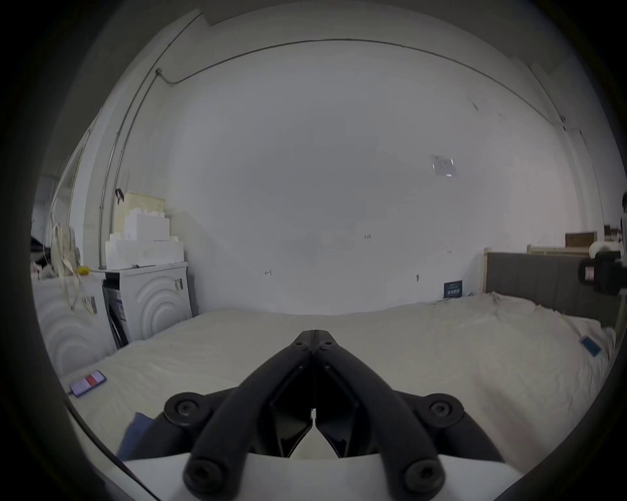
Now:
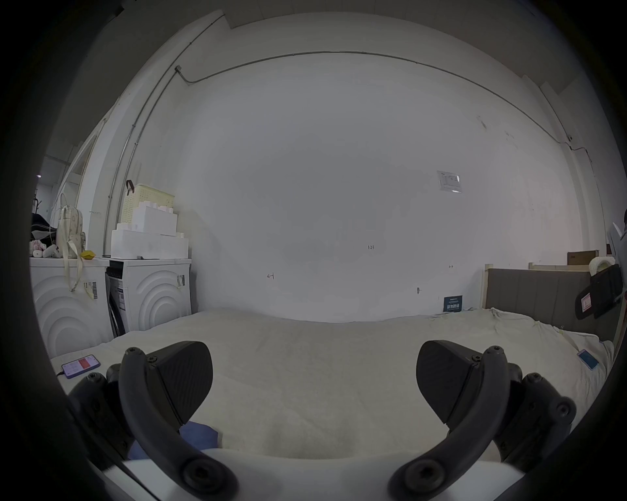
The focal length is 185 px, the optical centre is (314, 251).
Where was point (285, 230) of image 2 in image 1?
[279, 225]
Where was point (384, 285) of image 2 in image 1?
[383, 275]
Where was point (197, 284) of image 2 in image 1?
[195, 286]
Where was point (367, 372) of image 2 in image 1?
[371, 366]
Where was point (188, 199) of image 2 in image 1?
[179, 201]
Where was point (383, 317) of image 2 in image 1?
[384, 306]
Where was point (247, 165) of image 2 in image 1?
[236, 162]
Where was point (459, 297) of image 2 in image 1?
[459, 283]
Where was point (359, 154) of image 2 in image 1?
[350, 143]
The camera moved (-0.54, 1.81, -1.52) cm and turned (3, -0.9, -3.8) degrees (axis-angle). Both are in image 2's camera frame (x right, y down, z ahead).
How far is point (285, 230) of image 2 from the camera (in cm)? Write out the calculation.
In image 1: (279, 225)
Lens distortion: small
Corrected for the turn = (279, 225) rotated by (-3, 0.9, 3.8) degrees = (284, 233)
Parallax in y = 233 − 230 = 3 px, too small to triangulate
Depth ≈ 117.8 cm
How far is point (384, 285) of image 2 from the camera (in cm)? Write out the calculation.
In image 1: (383, 275)
Lens distortion: small
Corrected for the turn = (383, 275) rotated by (-3, 0.9, 3.8) degrees = (385, 290)
Parallax in y = 290 − 285 = 5 px, too small to triangulate
Depth ≈ 110.8 cm
